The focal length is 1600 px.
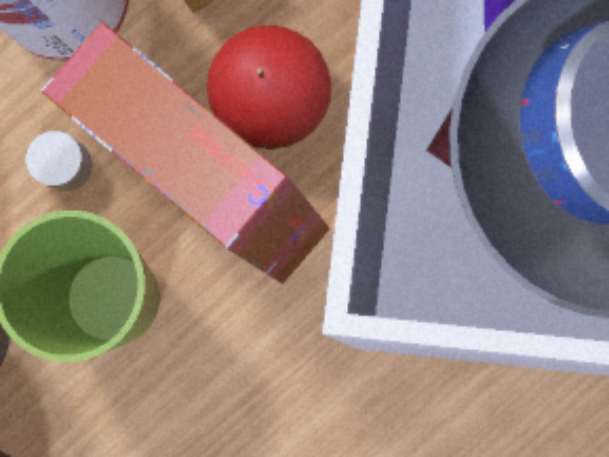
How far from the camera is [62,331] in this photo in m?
0.781

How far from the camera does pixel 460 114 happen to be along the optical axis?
0.652 metres

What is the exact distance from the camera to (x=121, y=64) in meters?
0.635

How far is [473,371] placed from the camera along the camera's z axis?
2.593ft

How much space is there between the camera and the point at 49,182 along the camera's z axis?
79.9cm

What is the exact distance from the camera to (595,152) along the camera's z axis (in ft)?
2.085
